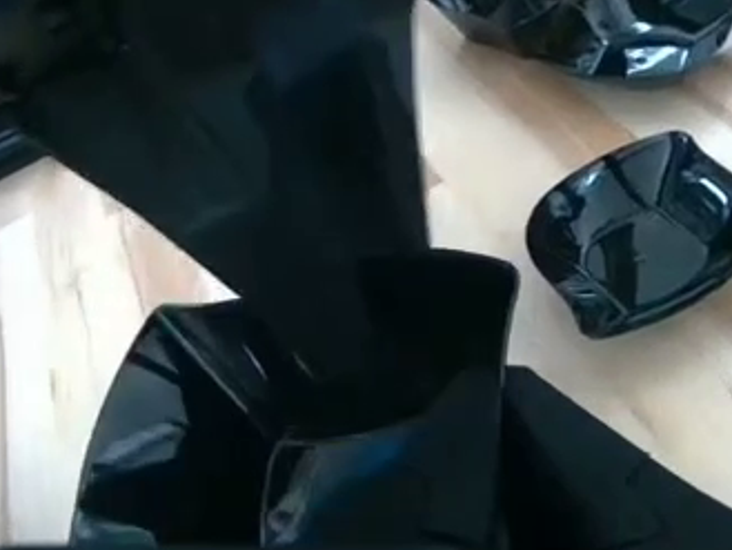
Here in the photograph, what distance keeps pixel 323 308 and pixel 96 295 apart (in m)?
0.305

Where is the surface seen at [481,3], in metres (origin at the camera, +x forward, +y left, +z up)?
(0.437, -0.071, 0.166)

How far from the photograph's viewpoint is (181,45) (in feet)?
0.328

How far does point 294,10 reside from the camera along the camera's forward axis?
0.377ft

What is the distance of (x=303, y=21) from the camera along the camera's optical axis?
115mm

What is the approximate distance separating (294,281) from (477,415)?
4.9 centimetres

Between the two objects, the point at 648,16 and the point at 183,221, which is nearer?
the point at 183,221

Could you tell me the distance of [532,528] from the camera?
82mm

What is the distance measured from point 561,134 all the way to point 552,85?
42 millimetres

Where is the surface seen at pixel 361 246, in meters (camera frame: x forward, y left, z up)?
(0.129, 0.001, 0.005)

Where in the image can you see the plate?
[194,417]

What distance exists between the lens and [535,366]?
28.4cm

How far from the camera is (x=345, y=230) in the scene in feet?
0.417

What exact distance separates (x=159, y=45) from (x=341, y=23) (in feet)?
0.101

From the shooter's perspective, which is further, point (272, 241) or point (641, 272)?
point (641, 272)

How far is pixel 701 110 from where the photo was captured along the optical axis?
0.342m

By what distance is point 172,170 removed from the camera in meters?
0.115

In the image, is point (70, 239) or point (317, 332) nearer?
point (317, 332)
